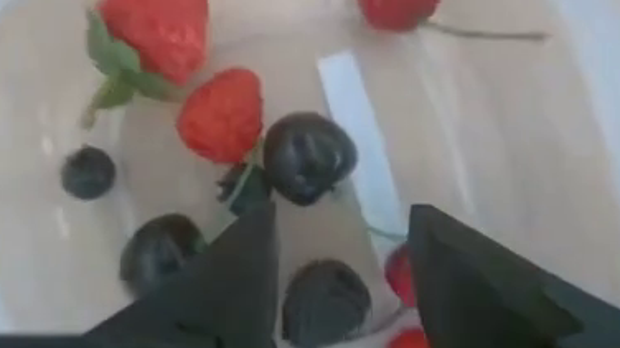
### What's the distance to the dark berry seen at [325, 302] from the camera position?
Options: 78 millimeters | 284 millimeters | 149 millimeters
149 millimeters

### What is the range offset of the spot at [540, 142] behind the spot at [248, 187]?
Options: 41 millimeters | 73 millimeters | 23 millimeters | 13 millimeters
23 millimeters

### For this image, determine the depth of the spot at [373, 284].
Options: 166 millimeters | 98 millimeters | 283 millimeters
166 millimeters

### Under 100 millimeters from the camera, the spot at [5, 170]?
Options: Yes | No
No

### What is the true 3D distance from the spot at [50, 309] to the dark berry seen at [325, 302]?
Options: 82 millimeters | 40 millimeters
82 millimeters

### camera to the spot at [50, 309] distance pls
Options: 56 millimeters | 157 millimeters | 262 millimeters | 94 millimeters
157 millimeters

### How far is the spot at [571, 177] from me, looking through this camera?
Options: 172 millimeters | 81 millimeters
172 millimeters

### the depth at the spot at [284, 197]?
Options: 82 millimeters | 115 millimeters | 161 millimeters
161 millimeters

